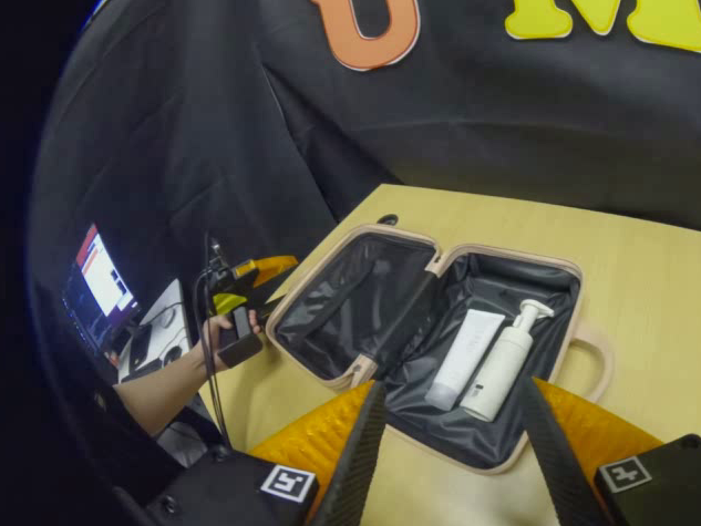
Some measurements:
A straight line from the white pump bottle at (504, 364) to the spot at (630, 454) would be 37.5 centimetres long.
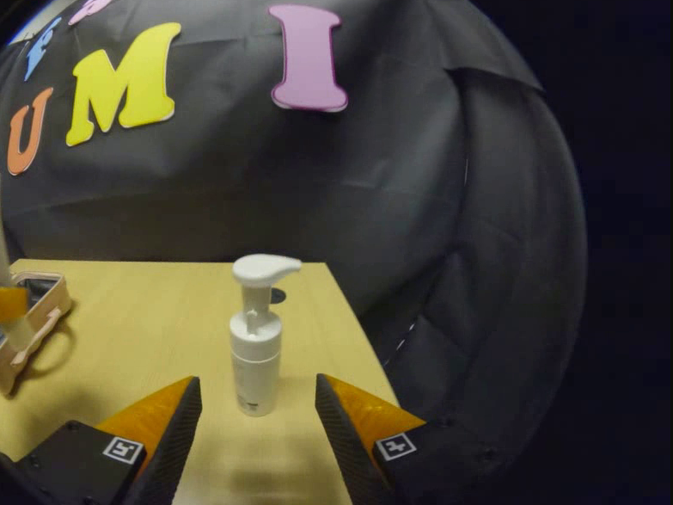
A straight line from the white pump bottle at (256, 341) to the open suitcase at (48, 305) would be 42.6 centimetres long.
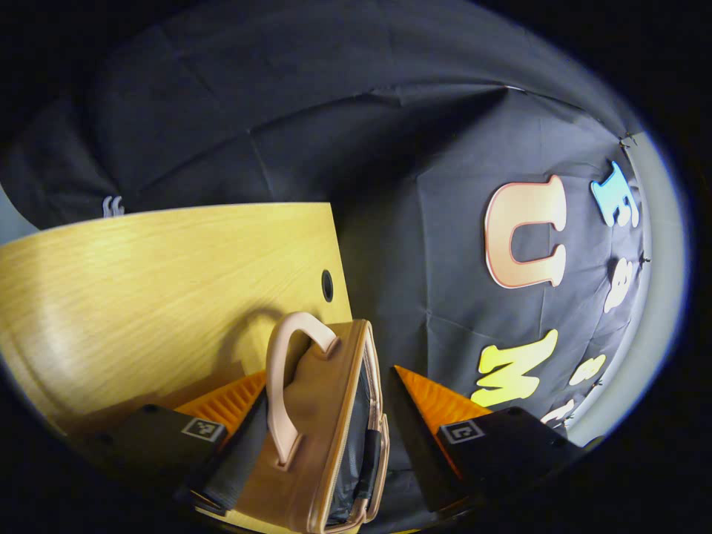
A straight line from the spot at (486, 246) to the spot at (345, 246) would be 29.2 centimetres long.
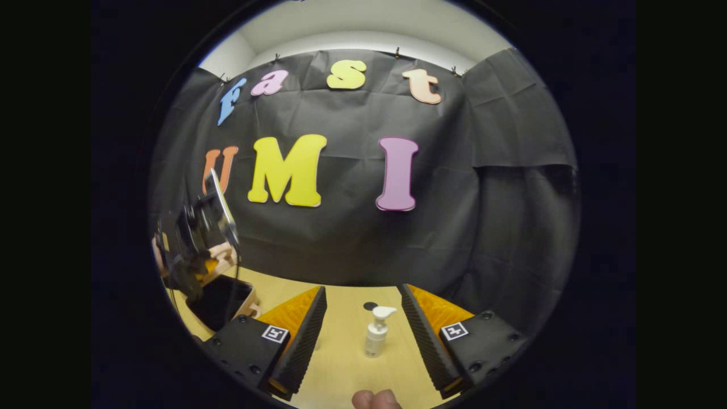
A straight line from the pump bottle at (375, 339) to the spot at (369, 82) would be 111.7 centimetres long.
